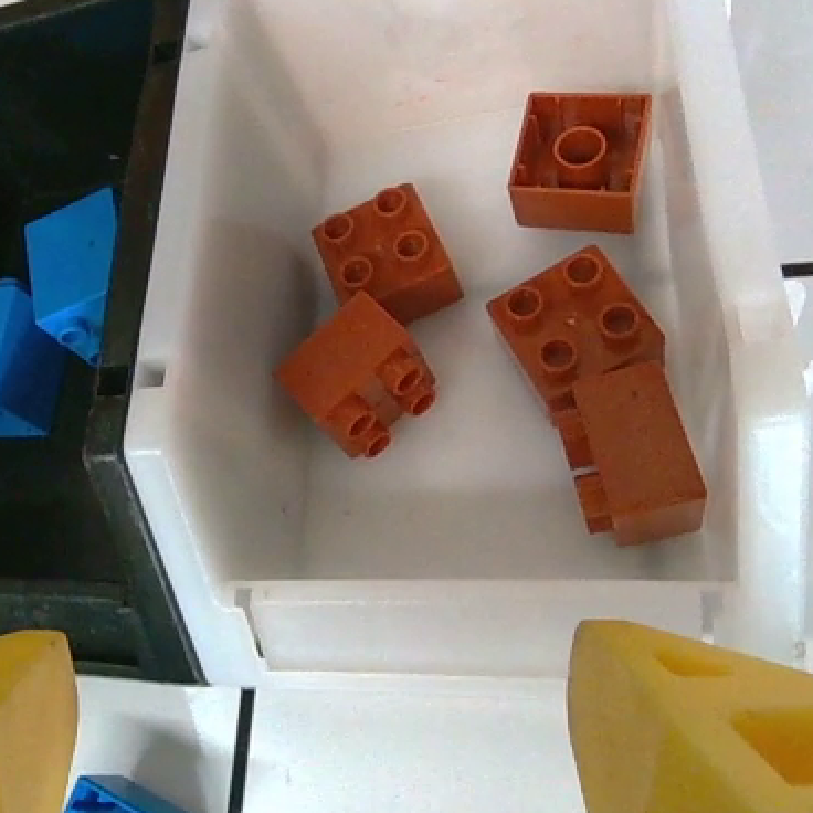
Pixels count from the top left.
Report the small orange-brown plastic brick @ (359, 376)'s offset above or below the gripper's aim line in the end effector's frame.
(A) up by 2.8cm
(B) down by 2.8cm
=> B
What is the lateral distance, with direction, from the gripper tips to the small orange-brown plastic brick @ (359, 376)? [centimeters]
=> right by 1.2cm
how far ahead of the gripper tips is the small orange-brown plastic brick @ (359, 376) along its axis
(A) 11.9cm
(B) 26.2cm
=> A
